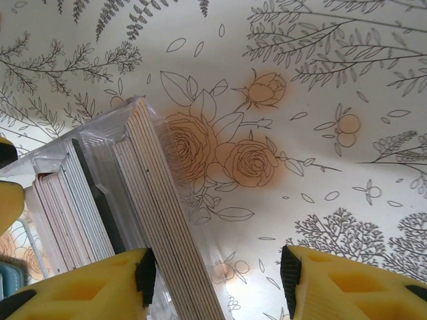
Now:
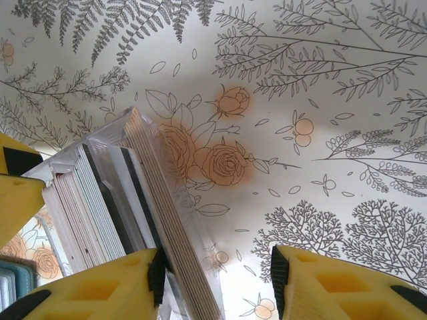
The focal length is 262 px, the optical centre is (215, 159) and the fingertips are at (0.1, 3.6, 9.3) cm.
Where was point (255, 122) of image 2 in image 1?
[291, 115]
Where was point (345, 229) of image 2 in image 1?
[388, 242]
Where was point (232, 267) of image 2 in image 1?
[253, 278]
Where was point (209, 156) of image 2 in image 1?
[234, 152]
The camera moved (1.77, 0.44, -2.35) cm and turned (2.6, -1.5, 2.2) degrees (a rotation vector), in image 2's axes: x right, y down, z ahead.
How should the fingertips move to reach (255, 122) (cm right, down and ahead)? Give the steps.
Same point in image 1: (291, 115)
Lens distortion: small
Without the rotation = (291, 115) rotated by (-2.6, 1.5, -2.2) degrees = (296, 124)
Parallax in x = 296 - 255 = 41 px
Pixels from centre = 296 - 215 = 81 px
Depth = (focal length · move right - pixels from centre · move ahead) / parallax = (262 · 1.77 - 81 · (-2.35)) / 41 = (463.74 - (-190.35)) / 41 = 654.09 / 41 = 16.0 cm
Right of the camera = (x - centre x) · depth / focal length = (255 - 215) · 16.0 / 262 = 2.4 cm
Down from the camera = (y - centre y) · depth / focal length = (122 - 159) · 16.0 / 262 = -2.3 cm
Offset = (right, down, depth) - fingertips = (2.4, -2.3, 16.0) - (0.1, 3.6, 9.3) = (2.3, -5.9, 6.7) cm
Between the fingers? no
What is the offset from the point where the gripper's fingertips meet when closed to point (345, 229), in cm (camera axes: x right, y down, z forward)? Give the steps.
Same point in image 1: (388, 242)
Lens distortion: small
Without the rotation = (388, 242) rotated by (-2.6, 1.5, -2.2) degrees = (404, 250)
Parallax in x = 404 - 345 = 59 px
Pixels from centre = 404 - 215 = 189 px
Depth = (focal length · move right - pixels from centre · move ahead) / parallax = (262 · 1.77 - 189 · (-2.35)) / 59 = (463.74 - (-444.15)) / 59 = 907.89 / 59 = 15.4 cm
Right of the camera ≈ 7.8 cm
Down from the camera ≈ 4.1 cm
Offset = (right, down, depth) - fingertips = (7.8, 4.1, 15.4) - (0.1, 3.6, 9.3) = (7.7, 0.5, 6.1) cm
Between the fingers? no
